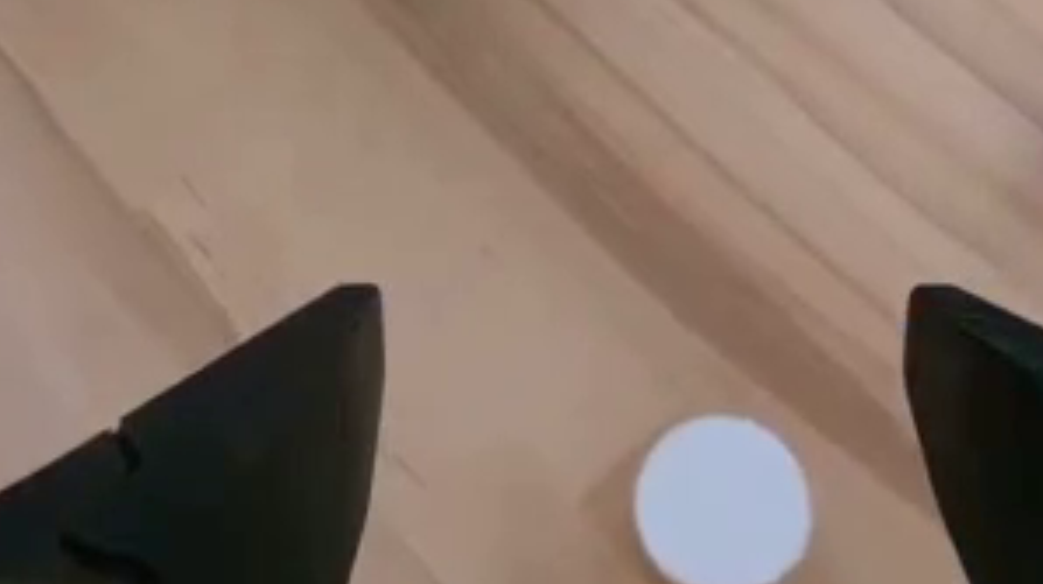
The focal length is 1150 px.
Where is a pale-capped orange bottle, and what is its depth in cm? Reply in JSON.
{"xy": [719, 498], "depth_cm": 29.3}
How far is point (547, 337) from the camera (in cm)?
38.0
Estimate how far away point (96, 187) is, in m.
0.41
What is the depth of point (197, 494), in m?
0.07
